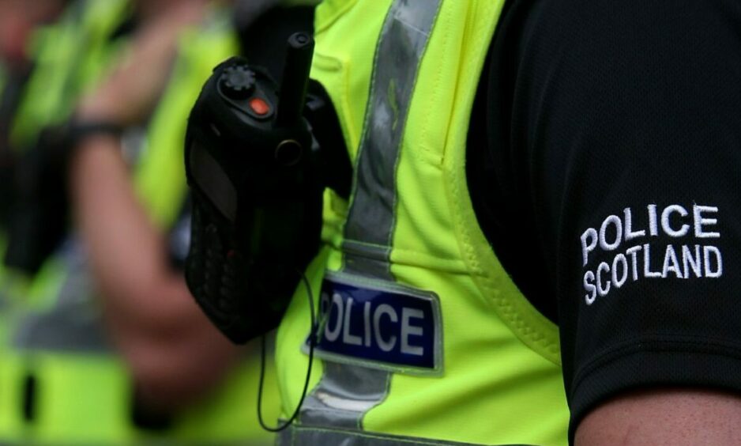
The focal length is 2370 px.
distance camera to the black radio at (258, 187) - 1438 millimetres
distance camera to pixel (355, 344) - 1432 millimetres
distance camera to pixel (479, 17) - 1360 millimetres
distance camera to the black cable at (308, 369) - 1469 millimetres
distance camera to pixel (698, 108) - 1218 millimetres
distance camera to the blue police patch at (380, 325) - 1412 millimetres
